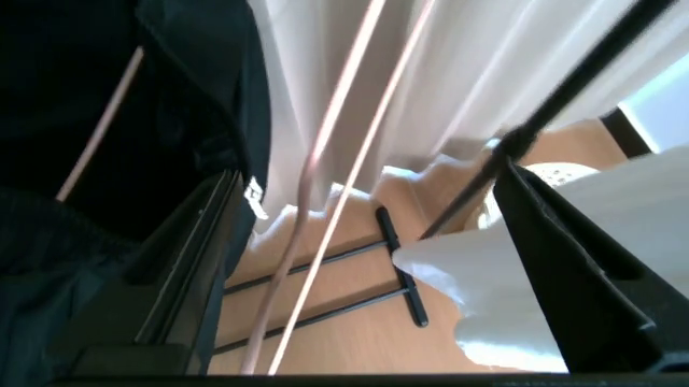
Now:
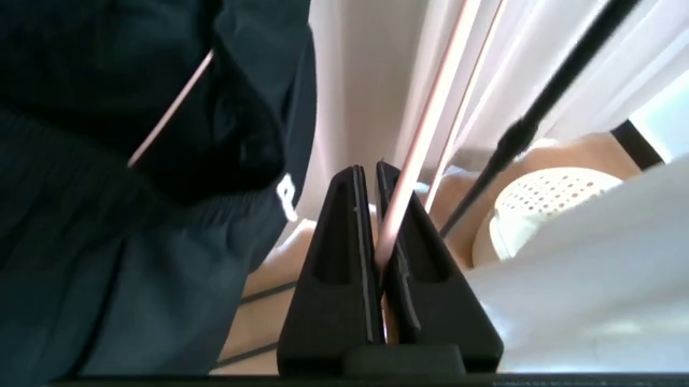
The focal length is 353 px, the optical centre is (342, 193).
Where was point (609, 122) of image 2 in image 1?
[599, 109]
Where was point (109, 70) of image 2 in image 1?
[16, 80]
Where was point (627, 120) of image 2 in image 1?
[616, 108]
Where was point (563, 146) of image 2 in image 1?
[552, 134]
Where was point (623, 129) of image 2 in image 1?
[612, 116]
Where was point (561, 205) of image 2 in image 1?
hidden
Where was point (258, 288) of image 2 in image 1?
[242, 278]
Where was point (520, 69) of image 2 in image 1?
[514, 57]
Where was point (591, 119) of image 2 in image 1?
[582, 107]
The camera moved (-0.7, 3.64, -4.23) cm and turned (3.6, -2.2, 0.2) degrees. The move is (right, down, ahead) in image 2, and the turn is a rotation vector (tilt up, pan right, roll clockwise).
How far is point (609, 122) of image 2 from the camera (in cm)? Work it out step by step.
In image 1: (599, 109)
Lens distortion: small
With the camera's turn undone = (599, 109) rotated by (-3.6, 2.2, -0.2) degrees = (616, 129)
Shift in x = 616 - 609 = 7 px, too small to triangulate
Estimated depth ≈ 129.4 cm
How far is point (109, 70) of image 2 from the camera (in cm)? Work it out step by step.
In image 1: (16, 80)
Lens distortion: small
With the camera's turn undone = (16, 80) rotated by (-3.6, 2.2, -0.2) degrees = (45, 108)
Shift in x = 45 - 109 = -64 px
Pixels from centre = 45 - 342 = -297 px
Depth = (focal length · move right - pixels from centre · move ahead) / shift = (353 · (-0.7) - (-297) · (-4.23)) / (-64) = (-247.1 - 1256.31) / (-64) = -1503.41 / (-64) = 23.5 cm
